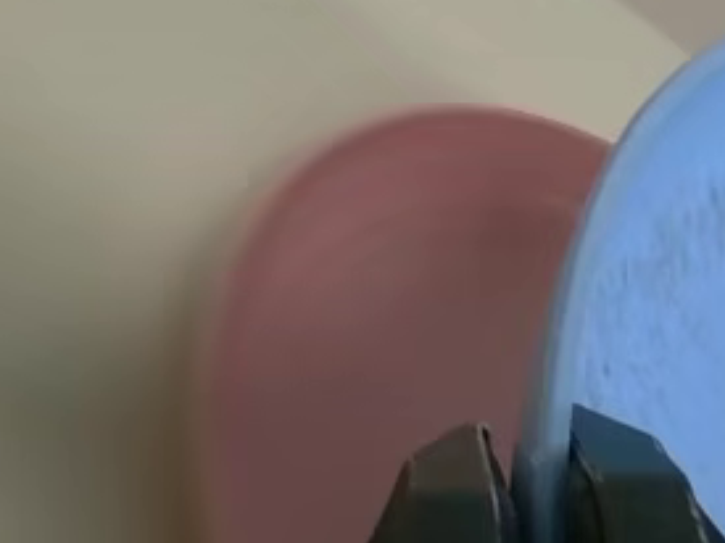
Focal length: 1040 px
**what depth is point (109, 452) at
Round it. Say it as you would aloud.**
seven inches

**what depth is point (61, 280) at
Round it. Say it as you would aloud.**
eight inches

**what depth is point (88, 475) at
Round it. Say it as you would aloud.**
seven inches

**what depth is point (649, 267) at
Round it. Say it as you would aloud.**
five inches

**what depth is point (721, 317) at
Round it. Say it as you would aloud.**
six inches

